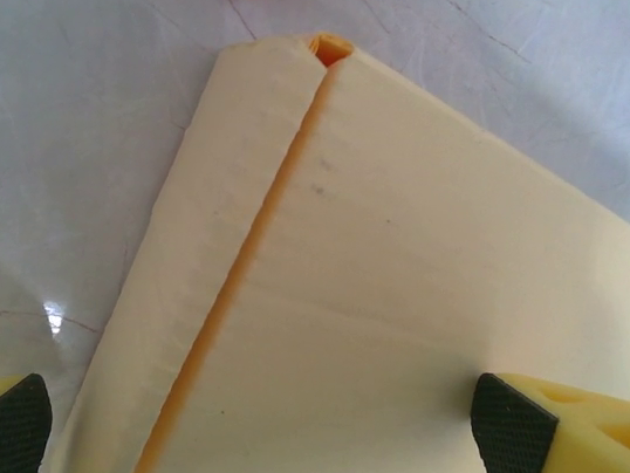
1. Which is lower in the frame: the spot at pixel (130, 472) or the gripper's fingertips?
The spot at pixel (130, 472) is lower in the frame.
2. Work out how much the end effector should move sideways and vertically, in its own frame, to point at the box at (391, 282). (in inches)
Go 1.0 inches to the right and 0.9 inches up.
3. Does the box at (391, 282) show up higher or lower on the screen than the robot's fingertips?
The box at (391, 282) is higher in the photo.
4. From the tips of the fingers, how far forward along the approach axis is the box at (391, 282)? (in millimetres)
Around 6 millimetres forward.
